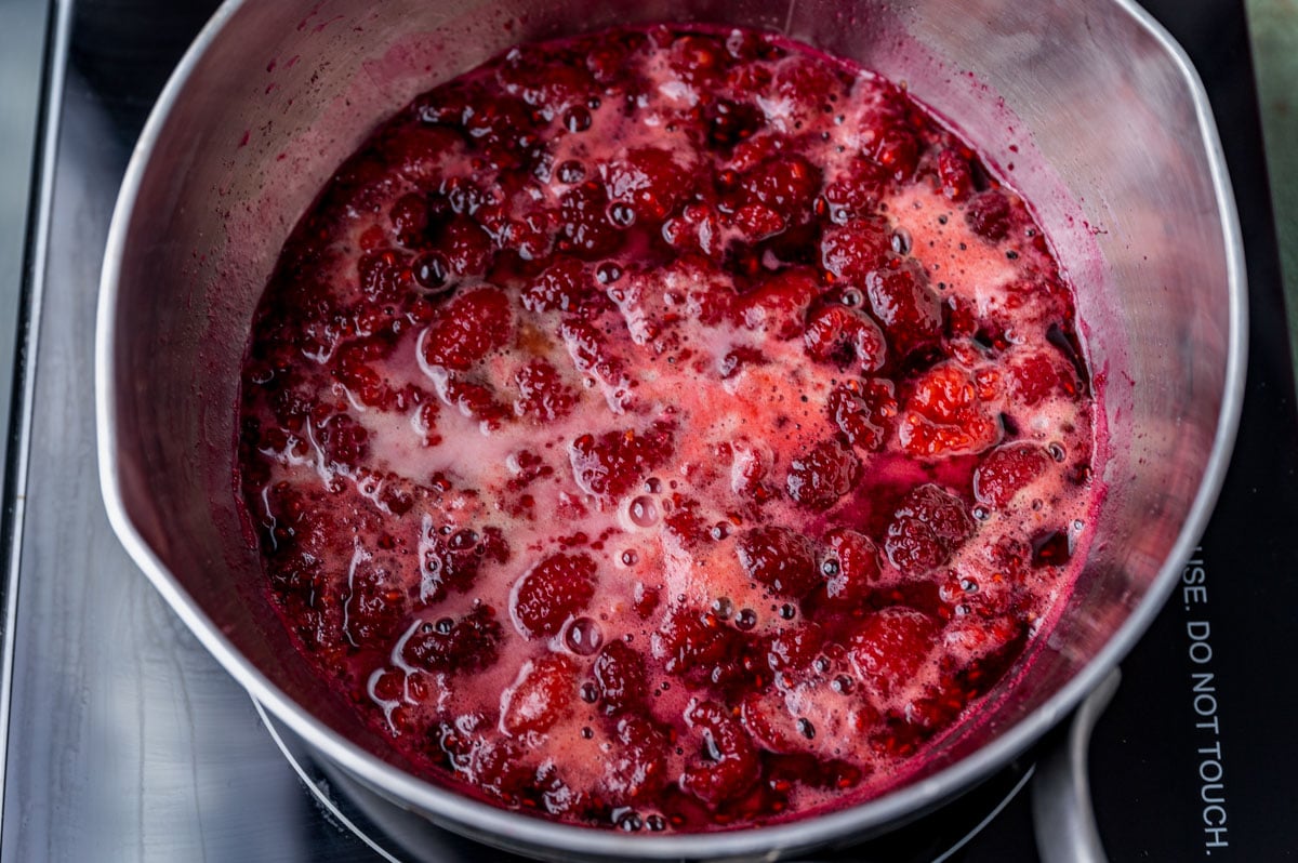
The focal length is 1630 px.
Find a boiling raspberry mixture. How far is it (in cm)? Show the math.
Pixel: (667, 429)
Opposite edges: (246, 423), (1096, 442)
Span in pixels = sqrt((1096 - 246)^2 + (442 - 423)^2) = 850 px
True span ≈ 16.5 cm
Depth = focal length * true span / span in pixels = 1630 * 16.5 / 850 = 31.6 cm
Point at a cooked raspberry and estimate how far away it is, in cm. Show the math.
Pixel: (618, 459)
Opposite edges: (572, 474), (671, 441)
Span in pixels = sqrt((671 - 572)^2 + (474 - 441)^2) = 104 px
True span ≈ 2.0 cm
Depth = focal length * true span / span in pixels = 1630 * 2.0 / 104 = 31.3 cm
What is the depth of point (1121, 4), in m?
0.289
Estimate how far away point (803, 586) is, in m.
0.307
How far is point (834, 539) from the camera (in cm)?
31.1
